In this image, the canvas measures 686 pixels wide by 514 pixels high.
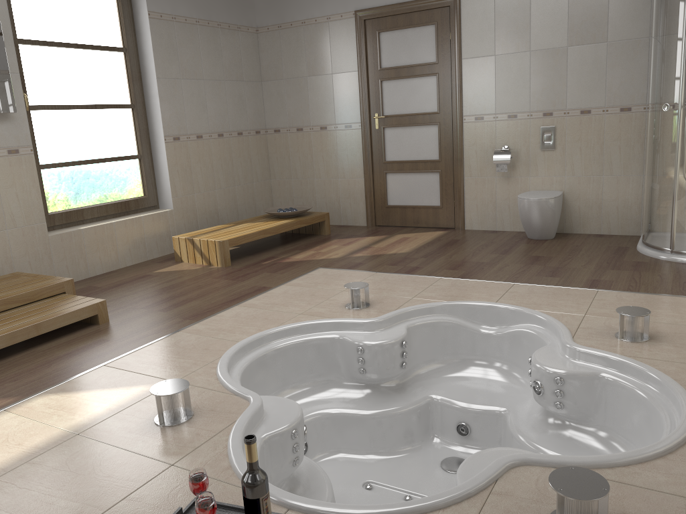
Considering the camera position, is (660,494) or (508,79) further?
(508,79)

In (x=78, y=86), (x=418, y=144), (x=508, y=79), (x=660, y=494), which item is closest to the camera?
(x=660, y=494)

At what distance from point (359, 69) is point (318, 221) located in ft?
5.14

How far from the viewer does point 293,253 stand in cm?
515

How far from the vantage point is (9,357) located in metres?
3.12

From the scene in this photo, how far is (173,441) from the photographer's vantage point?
85.0 inches

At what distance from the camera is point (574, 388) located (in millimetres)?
2625

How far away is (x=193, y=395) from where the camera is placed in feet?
8.27

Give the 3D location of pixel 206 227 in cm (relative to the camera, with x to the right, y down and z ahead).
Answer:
(-136, -30, 590)

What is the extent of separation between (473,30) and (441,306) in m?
2.98

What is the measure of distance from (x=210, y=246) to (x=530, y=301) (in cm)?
262

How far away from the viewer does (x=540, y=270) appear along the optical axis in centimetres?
410

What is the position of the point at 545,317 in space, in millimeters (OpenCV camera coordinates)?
(1066, 319, 3126)

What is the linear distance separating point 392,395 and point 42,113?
136 inches

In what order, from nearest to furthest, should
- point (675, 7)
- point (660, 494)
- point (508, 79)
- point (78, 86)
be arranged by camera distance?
point (660, 494) → point (675, 7) → point (78, 86) → point (508, 79)

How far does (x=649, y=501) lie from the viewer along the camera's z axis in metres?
1.66

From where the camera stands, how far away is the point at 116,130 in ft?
16.9

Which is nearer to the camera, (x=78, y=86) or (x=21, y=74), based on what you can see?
(x=21, y=74)

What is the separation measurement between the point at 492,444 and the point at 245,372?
1325mm

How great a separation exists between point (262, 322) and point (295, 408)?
3.37 feet

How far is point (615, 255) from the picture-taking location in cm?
438

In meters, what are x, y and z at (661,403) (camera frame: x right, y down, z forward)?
(1.23, 0.57, 2.29)
